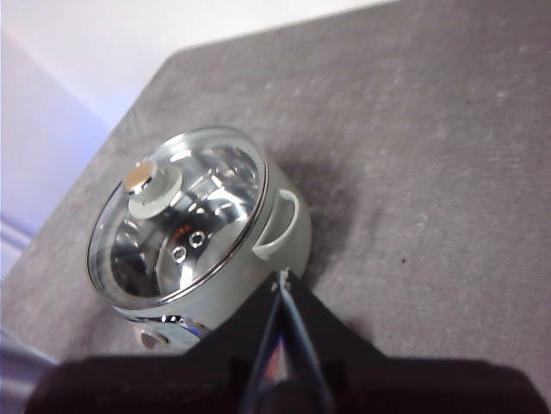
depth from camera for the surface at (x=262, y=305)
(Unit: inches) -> 4.0 inches.
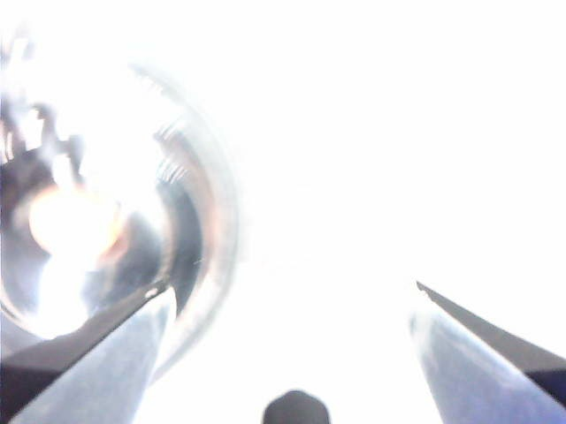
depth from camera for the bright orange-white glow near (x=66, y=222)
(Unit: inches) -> 12.8 inches.
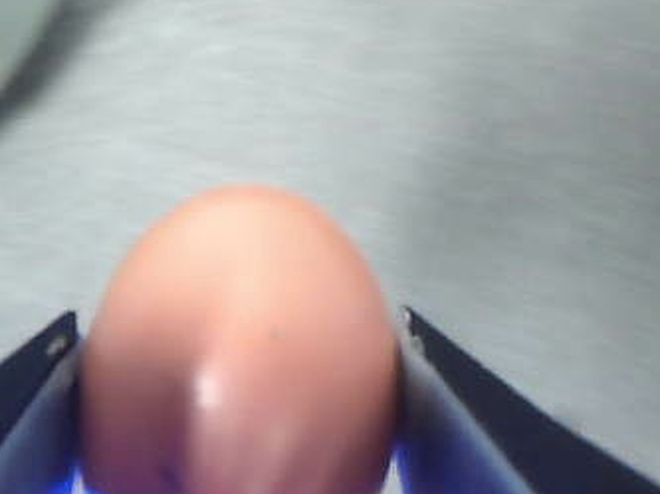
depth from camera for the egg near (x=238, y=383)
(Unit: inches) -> 4.3 inches.
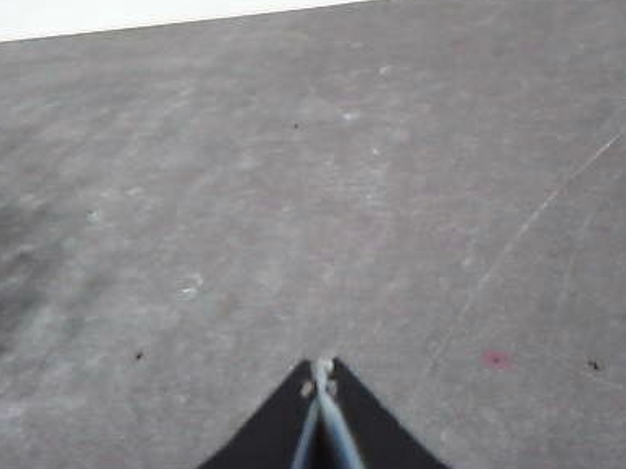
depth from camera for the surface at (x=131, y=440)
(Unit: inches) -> 11.6 inches.
